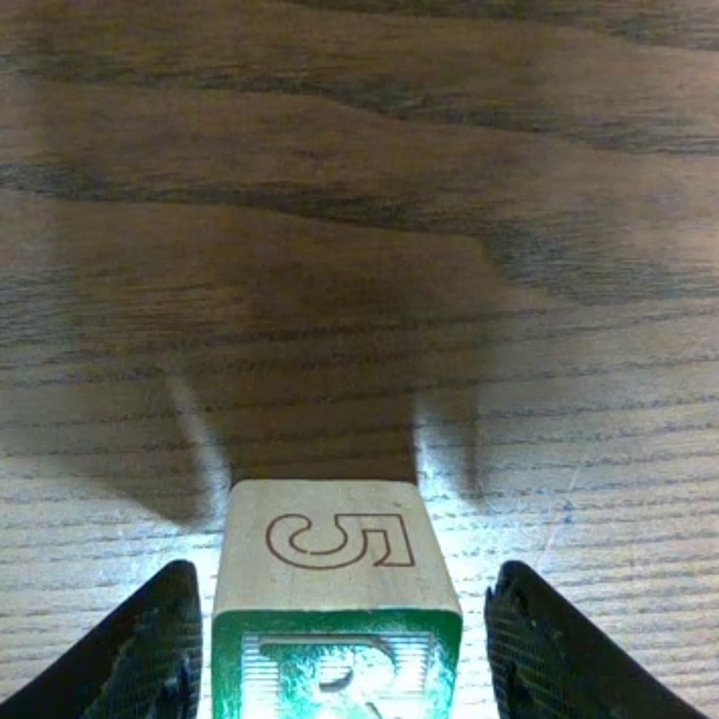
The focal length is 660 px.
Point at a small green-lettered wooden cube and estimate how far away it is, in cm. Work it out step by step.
Position in the image: (338, 612)
Edges: (216, 606), (458, 606)
Size in the image = 458 − 216 = 242 px
Actual size ≈ 2.9 cm
Depth = focal length × actual size / size in the image = 660 × 2.9 / 242 = 7.9 cm
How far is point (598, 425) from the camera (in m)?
0.10
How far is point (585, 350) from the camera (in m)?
0.10
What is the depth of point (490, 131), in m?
0.09
